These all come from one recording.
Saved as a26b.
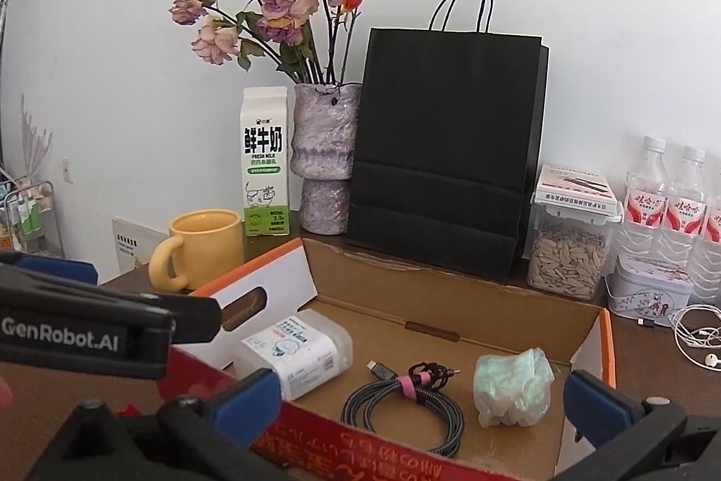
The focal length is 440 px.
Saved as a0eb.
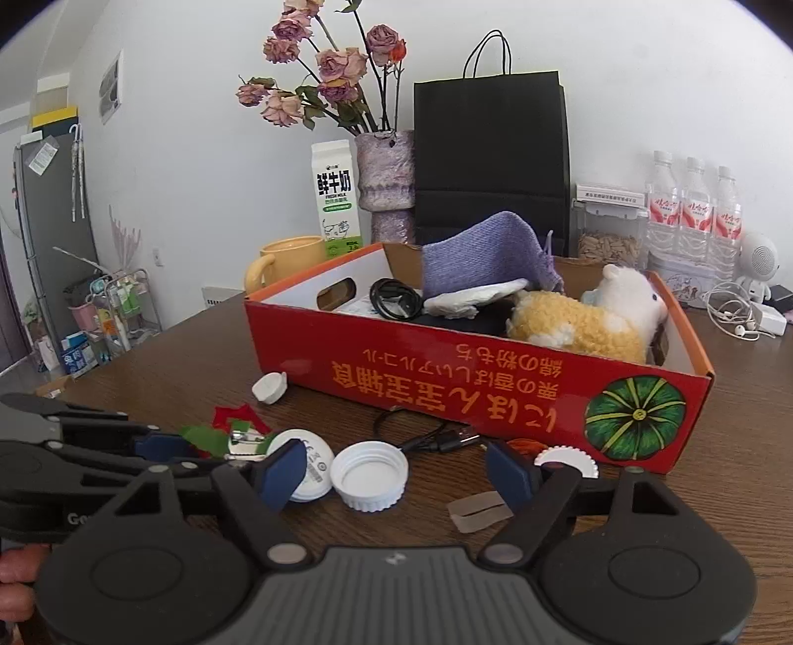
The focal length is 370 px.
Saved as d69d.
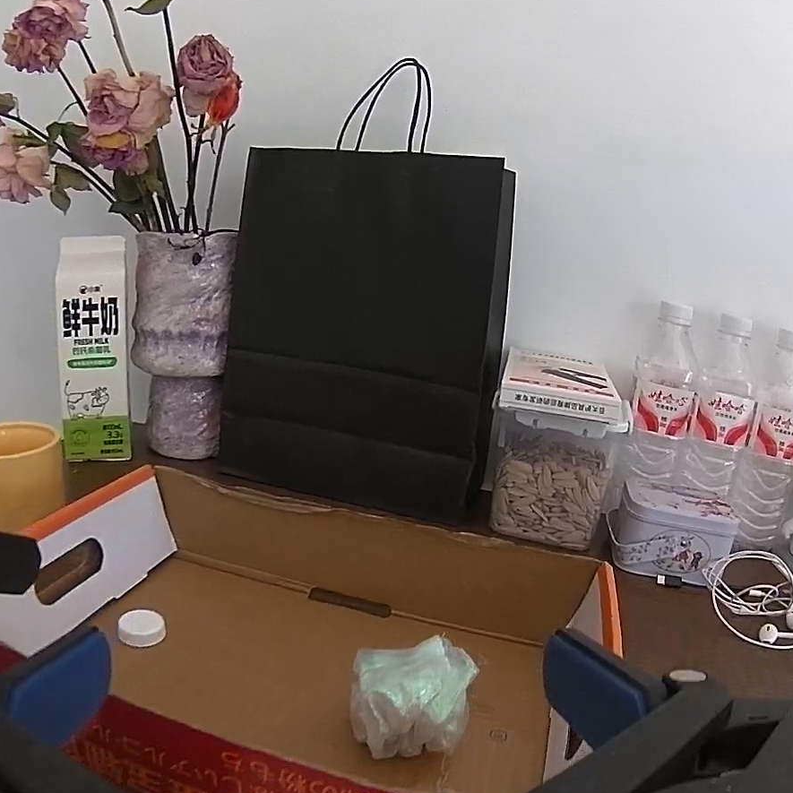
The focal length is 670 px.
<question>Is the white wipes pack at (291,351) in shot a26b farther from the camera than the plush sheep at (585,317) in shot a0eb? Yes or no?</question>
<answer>Yes</answer>
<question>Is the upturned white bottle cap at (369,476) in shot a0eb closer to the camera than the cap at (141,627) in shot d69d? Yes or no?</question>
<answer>Yes</answer>
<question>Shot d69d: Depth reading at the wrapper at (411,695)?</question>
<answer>29.5 cm</answer>
